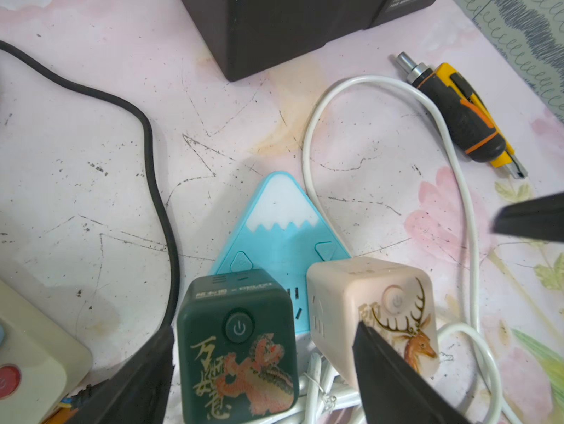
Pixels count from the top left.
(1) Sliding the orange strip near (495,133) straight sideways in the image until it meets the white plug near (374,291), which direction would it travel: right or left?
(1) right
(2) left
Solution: (2)
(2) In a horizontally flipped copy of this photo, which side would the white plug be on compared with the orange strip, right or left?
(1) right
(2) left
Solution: (1)
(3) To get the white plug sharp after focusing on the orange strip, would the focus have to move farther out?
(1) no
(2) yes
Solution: (1)
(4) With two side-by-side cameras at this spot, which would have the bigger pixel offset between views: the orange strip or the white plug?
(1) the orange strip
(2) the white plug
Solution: (2)
